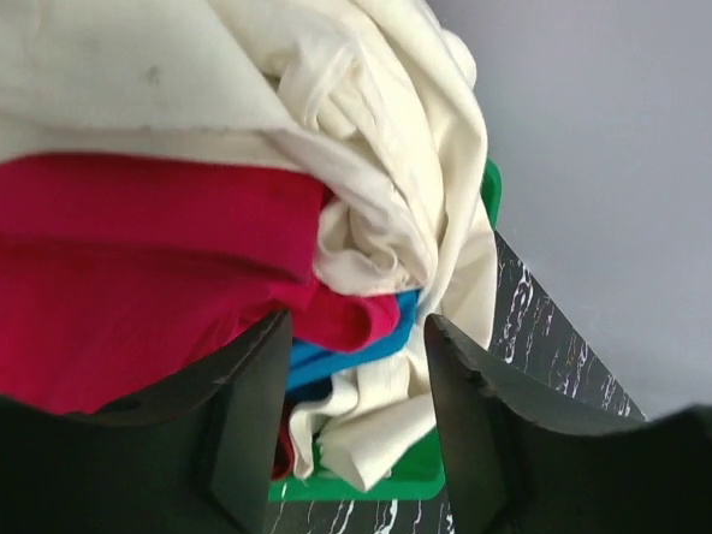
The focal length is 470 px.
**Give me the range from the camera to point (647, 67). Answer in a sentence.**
The distance between the lens and point (647, 67) is 0.261 m.

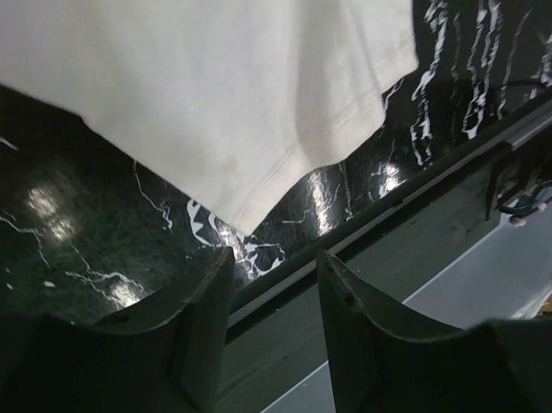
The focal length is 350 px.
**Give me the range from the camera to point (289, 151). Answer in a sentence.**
The distance between the lens and point (289, 151) is 0.205 m.

